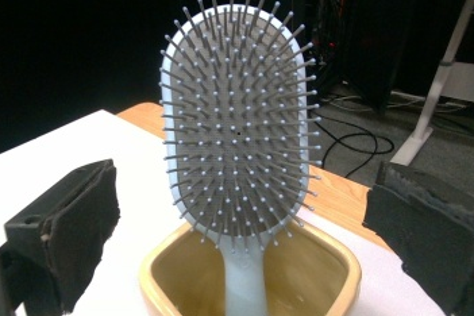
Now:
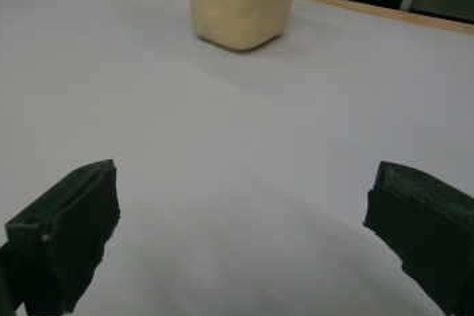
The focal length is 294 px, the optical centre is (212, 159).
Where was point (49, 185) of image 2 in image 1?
out of view
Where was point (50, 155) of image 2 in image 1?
out of view
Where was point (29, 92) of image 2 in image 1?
out of view
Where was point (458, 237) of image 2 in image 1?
on the gripper
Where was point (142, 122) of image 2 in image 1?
out of view
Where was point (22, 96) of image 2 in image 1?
out of view
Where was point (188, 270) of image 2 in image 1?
out of view
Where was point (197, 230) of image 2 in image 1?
out of view
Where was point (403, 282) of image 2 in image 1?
out of view
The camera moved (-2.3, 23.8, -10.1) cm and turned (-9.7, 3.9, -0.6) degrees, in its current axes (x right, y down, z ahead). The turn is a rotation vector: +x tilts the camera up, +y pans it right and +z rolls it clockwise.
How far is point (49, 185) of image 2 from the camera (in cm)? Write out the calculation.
Same point in image 1: out of view, so can't triangulate
Depth by eye ≈ 17.9 cm
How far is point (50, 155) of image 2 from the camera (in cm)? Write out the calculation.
Same point in image 1: out of view, so can't triangulate
Depth by eye ≈ 19.7 cm
